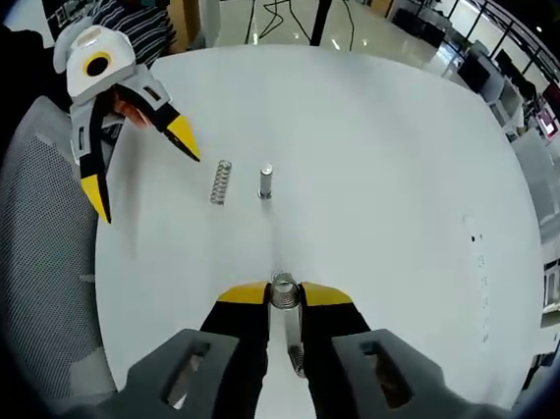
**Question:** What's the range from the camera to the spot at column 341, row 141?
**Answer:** 29.0 centimetres

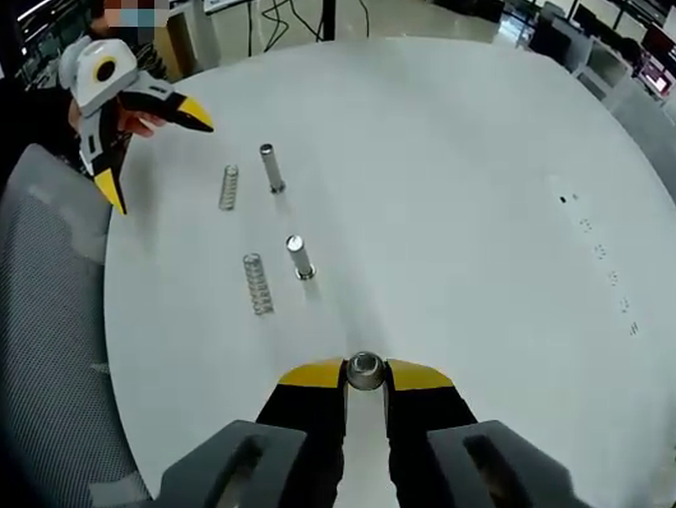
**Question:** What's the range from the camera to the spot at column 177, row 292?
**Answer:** 22.4 centimetres

